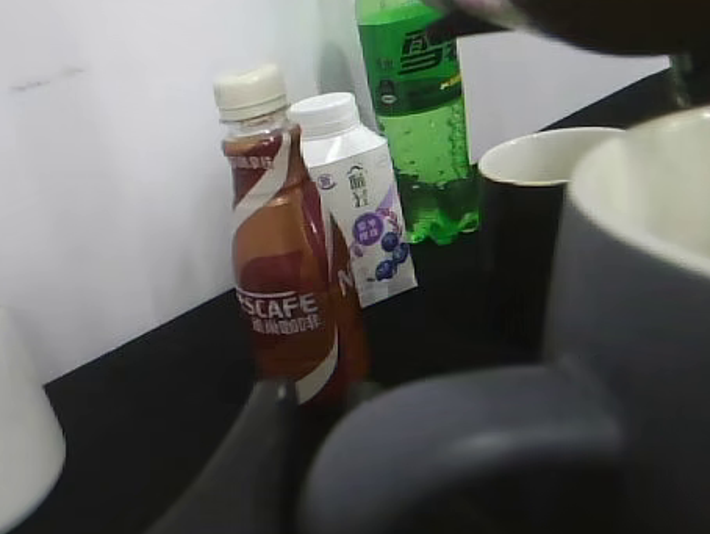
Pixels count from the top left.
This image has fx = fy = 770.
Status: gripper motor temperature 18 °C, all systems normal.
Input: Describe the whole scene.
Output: Several drink containers stand on a black surface against a pale wall, including a brown Nescafe bottle, a white carton with blueberries on it and a green bottle. Dark cups with light interiors are on the right, and part of a white object shows at the left edge. Blurry dark shapes fill much of the foreground.
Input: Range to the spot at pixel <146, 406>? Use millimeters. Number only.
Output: 391
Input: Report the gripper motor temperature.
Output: The gripper motor temperature is 18 °C.
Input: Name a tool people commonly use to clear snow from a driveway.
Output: A snow shovel.
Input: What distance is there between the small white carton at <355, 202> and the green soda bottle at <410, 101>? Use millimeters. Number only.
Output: 87
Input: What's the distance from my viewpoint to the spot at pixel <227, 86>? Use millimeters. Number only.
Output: 320
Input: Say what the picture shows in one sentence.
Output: The picture shows a close view of bottled and cartoned drinks beside dark cups on a black surface.
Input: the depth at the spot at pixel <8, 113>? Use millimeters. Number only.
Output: 398
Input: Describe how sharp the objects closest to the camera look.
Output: Blurry and out of focus.
